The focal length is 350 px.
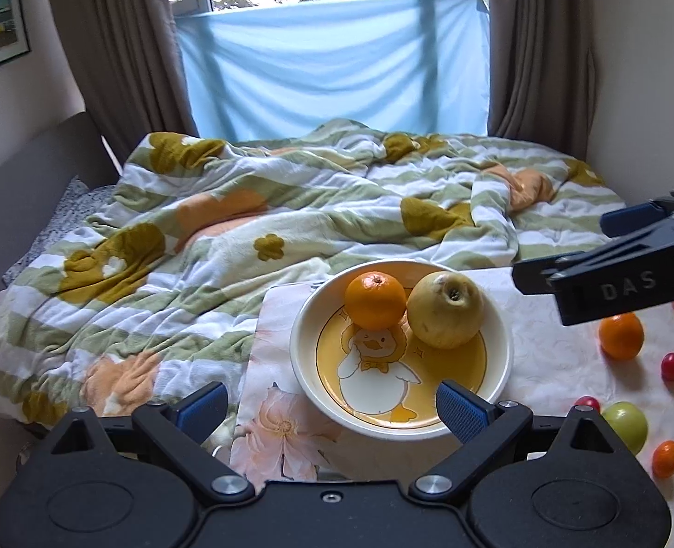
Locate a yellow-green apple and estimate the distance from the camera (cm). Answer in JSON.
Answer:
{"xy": [445, 309], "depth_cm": 27.3}

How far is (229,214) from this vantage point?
821 mm

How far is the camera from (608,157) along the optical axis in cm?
97.4

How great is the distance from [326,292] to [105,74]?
1416 mm

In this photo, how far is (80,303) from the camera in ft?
2.10

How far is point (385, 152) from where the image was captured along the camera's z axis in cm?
105.6

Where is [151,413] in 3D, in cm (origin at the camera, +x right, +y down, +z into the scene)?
(-5.3, 3.9, 8.3)

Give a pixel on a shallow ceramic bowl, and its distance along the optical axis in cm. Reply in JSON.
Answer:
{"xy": [503, 353], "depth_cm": 26.7}

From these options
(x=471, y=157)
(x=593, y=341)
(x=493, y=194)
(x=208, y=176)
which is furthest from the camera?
(x=471, y=157)

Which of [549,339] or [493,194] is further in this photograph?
[493,194]

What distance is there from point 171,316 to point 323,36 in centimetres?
120.7

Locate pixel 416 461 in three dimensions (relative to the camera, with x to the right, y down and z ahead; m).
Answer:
(0.062, 0.144, 0.234)

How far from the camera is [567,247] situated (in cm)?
68.1

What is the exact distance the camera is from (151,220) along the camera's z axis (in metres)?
0.79

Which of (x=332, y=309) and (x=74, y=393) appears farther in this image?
(x=74, y=393)

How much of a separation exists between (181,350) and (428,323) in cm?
47.0

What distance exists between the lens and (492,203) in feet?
2.40

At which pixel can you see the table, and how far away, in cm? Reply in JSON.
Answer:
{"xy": [554, 353], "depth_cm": 28.8}

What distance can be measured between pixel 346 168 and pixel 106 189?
0.86 meters

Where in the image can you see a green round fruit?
(627, 421)

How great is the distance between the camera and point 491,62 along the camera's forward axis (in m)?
1.10
